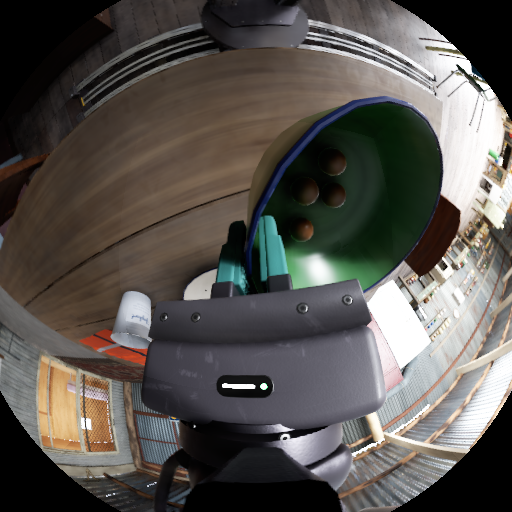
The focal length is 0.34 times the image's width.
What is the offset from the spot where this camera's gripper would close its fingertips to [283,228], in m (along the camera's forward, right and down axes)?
(0.049, 0.029, -0.015)

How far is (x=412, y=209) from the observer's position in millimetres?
126

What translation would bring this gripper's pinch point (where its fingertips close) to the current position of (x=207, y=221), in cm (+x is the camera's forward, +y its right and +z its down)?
(14.7, -8.1, -4.4)

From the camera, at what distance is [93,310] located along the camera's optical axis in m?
0.354

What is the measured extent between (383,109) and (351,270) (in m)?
0.170

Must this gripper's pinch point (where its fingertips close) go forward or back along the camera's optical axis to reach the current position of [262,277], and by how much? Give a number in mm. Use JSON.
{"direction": "back", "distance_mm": 48}

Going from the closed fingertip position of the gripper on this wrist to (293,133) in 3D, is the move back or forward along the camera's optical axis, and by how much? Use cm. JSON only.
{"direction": "back", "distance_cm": 6.5}

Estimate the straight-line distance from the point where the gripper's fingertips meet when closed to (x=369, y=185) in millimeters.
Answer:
146

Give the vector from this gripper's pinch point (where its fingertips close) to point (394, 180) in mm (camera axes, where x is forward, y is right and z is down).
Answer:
(-1, 145, -66)

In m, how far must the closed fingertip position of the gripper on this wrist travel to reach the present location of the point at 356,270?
0.133

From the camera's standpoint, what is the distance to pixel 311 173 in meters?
0.141

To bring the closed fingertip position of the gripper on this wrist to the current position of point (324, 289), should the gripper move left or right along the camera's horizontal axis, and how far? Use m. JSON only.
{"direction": "right", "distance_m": 0.026}

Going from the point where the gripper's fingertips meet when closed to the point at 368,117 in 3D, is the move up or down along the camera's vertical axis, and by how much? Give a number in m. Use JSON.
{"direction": "up", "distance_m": 0.085}

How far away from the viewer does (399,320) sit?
8.255 ft

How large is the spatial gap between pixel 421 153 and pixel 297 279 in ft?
0.560

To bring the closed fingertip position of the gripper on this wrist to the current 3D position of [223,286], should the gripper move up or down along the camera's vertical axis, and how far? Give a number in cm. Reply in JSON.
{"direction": "down", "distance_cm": 2.8}

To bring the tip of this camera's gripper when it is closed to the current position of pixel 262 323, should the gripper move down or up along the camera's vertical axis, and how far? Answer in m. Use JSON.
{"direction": "down", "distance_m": 0.038}

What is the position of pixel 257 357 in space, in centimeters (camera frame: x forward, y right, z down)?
(5.1, 0.1, 3.4)

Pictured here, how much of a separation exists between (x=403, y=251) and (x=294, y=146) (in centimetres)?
18.3

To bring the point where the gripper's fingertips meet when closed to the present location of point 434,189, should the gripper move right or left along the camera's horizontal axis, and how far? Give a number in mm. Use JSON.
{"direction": "right", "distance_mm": 160}
